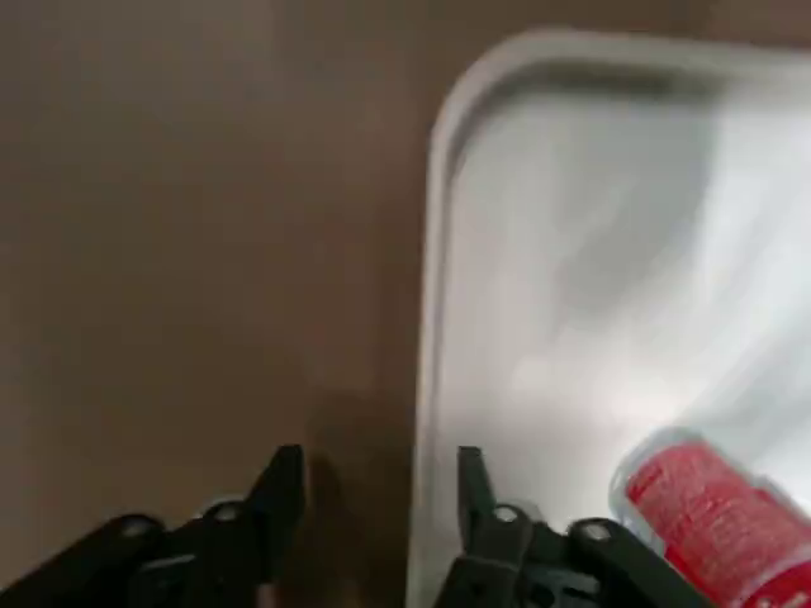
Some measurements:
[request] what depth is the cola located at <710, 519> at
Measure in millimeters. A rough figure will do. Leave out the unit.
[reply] 168
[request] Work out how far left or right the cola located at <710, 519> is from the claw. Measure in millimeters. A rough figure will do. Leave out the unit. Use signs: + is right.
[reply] 113
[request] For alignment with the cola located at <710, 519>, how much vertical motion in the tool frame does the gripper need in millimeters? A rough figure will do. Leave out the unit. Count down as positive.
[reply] 23
